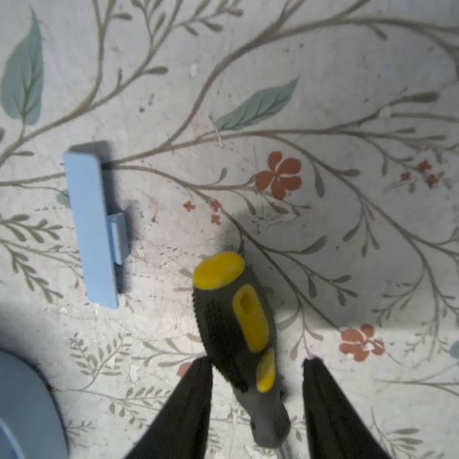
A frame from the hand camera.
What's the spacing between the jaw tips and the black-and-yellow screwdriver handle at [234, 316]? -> 0.024 meters.
